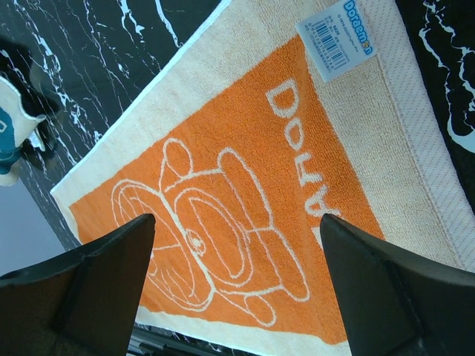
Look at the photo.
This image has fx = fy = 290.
Input: If a vertical line through the gripper splits the frame and I delete the piece holding the paper tag @ 335,36, is it the right or left piece that gets deleted?
Output: right
Input: With pixel columns counted from the left edge, is the centre column minus the paper tag @ 335,36's column positive or negative?
Output: negative
